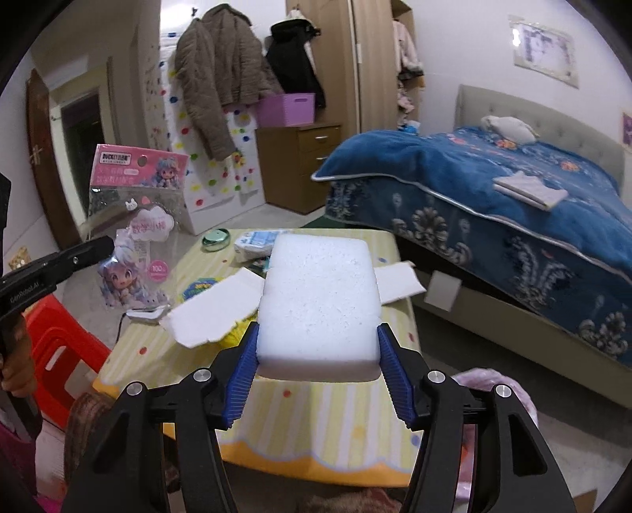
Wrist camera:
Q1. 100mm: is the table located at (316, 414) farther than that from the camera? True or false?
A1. true

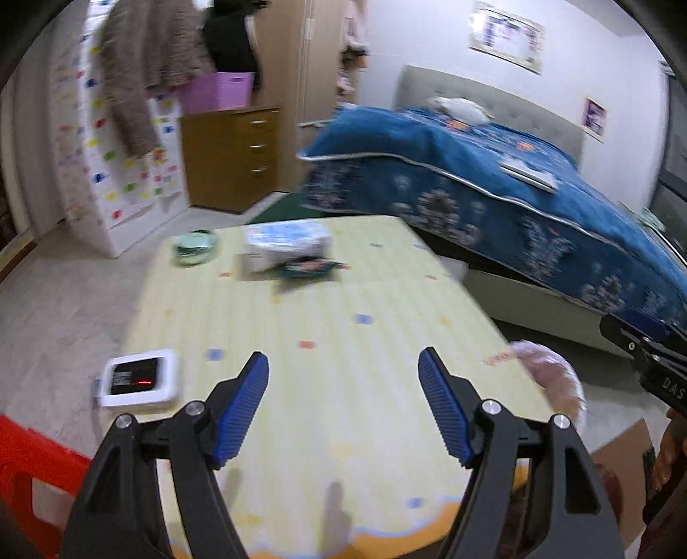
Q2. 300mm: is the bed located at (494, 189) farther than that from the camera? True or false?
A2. true

